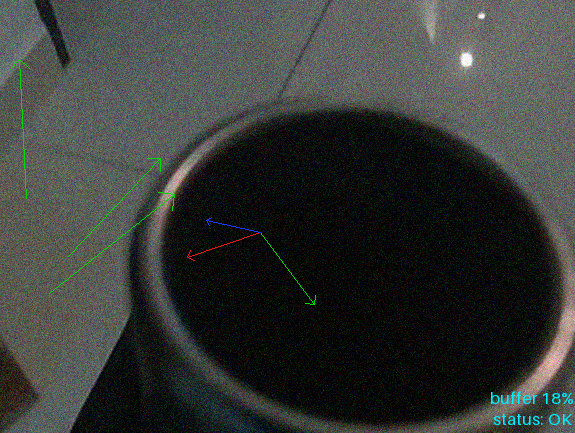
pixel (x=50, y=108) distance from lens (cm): 109
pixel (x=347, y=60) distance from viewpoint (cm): 110
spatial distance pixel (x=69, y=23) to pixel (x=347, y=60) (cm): 42
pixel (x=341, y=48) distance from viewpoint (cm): 112
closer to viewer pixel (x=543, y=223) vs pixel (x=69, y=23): pixel (x=543, y=223)
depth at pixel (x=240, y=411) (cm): 5
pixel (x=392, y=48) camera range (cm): 111
